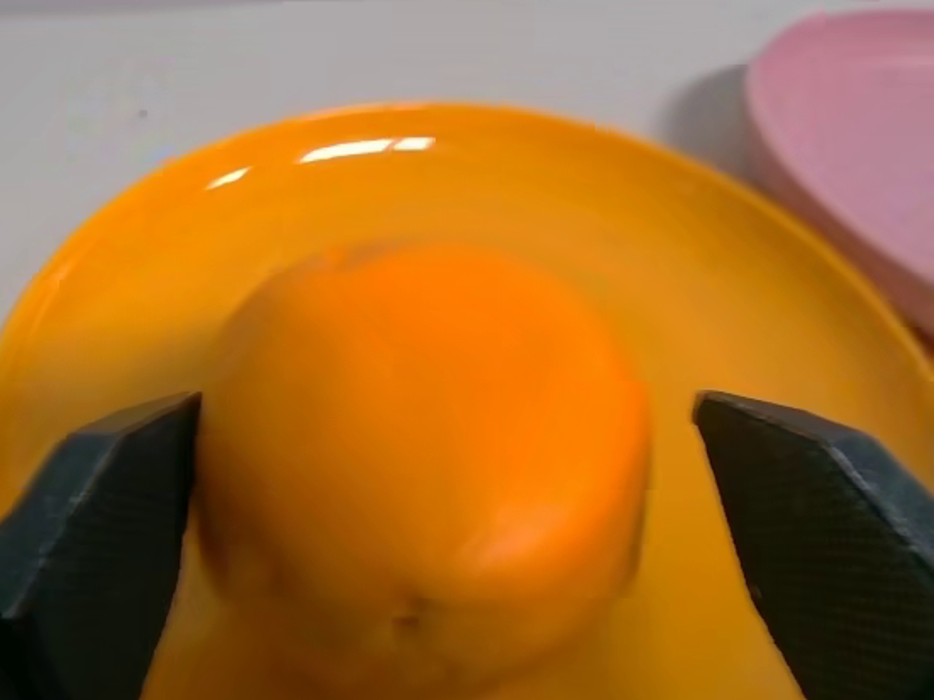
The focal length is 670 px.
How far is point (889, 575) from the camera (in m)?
0.062
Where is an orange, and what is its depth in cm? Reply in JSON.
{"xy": [422, 429], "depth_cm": 7.6}
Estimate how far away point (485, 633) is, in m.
0.073
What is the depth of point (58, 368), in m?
0.147
